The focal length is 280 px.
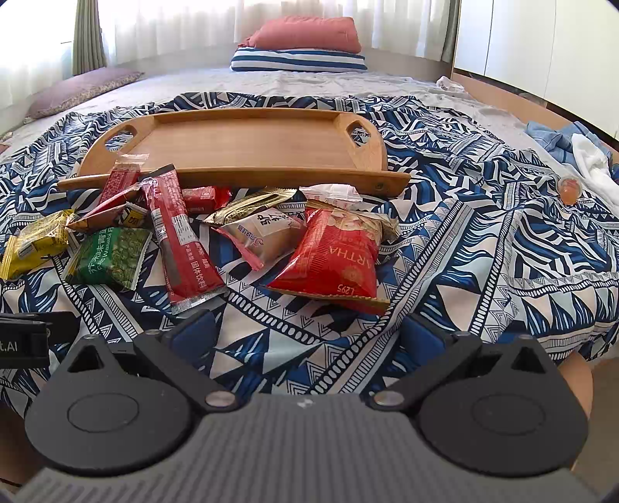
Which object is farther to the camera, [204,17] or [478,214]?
[204,17]

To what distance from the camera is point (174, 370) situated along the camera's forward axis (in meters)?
0.063

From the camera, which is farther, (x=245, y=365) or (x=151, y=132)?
(x=151, y=132)

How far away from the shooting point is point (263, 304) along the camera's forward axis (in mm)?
157

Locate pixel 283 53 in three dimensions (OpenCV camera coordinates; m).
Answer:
(-0.102, -0.878, 1.100)

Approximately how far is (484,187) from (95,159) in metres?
0.477

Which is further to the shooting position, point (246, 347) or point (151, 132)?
point (151, 132)

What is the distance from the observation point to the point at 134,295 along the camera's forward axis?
0.152m

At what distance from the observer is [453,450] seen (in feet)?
0.122

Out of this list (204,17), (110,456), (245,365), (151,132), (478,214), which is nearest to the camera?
(110,456)

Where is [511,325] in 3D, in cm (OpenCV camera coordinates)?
(12.5, 4.8, 13.8)

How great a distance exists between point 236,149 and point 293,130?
103 mm

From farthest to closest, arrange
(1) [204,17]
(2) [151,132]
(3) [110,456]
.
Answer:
(1) [204,17] → (2) [151,132] → (3) [110,456]

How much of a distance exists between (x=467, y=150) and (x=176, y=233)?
45.6cm

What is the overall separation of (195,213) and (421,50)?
1.799 meters

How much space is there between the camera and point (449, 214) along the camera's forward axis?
8.62 inches

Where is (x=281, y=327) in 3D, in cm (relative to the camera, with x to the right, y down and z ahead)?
(-1.3, 4.2, 14.5)

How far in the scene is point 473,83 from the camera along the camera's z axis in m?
1.100

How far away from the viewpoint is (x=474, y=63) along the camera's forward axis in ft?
3.419

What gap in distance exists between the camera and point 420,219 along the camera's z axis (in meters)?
0.224

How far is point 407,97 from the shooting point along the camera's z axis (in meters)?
0.649

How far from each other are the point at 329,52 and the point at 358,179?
121.0 cm

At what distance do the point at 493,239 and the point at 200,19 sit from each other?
1.809m
